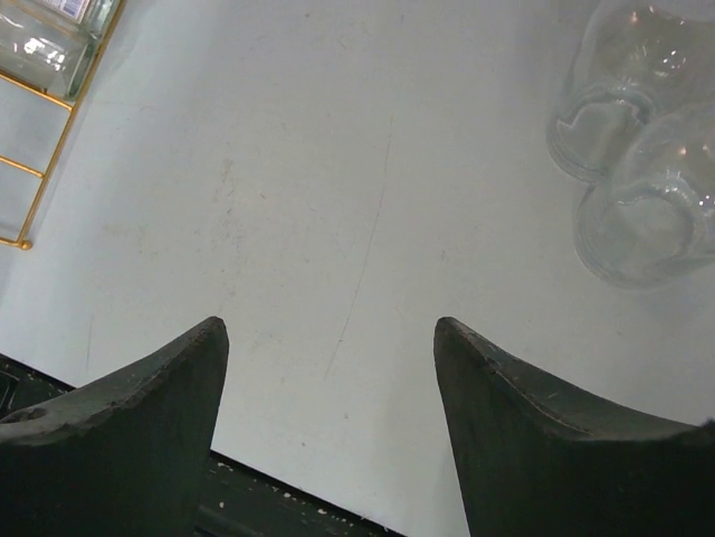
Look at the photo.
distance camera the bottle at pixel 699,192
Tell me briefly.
The bottle at pixel 699,192 sits about 10.3 in away.
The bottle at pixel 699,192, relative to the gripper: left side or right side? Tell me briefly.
Right, as far as I can tell.
